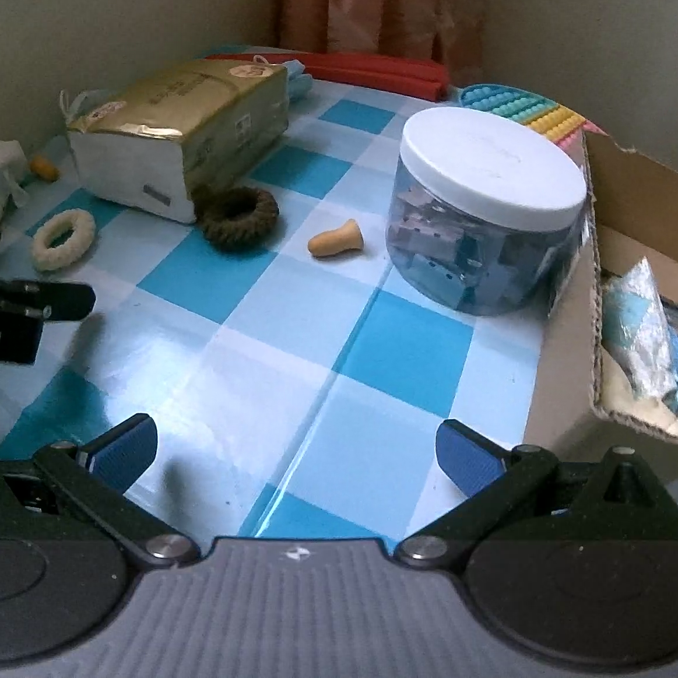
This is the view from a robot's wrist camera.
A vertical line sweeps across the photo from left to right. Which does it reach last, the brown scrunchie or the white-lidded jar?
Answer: the white-lidded jar
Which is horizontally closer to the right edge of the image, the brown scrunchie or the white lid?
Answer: the white lid
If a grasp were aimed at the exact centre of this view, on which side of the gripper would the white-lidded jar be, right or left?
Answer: right
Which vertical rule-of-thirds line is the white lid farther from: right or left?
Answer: left
